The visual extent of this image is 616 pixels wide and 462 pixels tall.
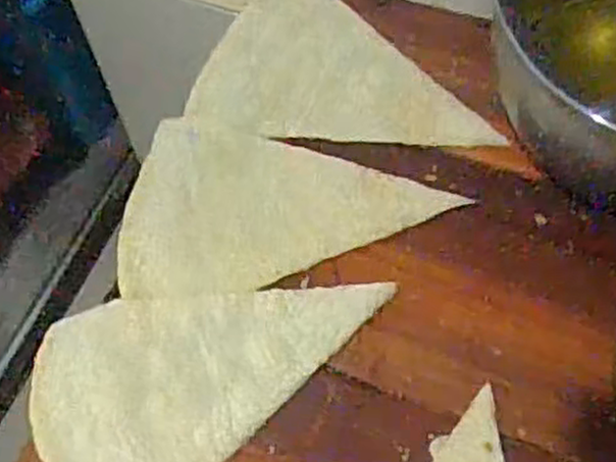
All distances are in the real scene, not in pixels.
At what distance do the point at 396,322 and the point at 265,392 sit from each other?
10.1cm

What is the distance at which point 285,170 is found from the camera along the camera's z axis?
59.1cm

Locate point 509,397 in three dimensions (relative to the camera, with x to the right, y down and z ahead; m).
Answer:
(0.132, 0.109, 0.501)

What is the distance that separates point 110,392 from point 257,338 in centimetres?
10.1

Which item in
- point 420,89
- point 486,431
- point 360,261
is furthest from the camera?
point 420,89

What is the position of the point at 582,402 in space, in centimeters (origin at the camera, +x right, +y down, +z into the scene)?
(17.6, 10.9, 48.8)

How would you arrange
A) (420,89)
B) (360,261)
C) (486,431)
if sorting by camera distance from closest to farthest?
(486,431) → (360,261) → (420,89)

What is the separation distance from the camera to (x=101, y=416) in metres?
0.500

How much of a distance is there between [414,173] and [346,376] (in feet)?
0.572

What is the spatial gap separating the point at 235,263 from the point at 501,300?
0.188 meters

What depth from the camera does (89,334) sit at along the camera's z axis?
529 mm

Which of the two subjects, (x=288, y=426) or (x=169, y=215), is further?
(x=169, y=215)

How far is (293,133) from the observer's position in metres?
0.608

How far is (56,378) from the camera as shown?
20.36 inches

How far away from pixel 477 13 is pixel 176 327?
35.7cm

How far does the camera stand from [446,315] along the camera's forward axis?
0.534 m

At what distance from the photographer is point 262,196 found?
580 mm

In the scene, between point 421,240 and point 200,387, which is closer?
point 200,387

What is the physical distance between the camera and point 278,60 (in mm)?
636

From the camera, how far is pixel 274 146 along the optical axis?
23.68 inches

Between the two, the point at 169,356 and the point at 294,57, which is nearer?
the point at 169,356

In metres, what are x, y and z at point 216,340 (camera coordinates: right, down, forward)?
(-0.061, 0.073, 0.520)

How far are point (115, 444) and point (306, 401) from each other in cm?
12.3
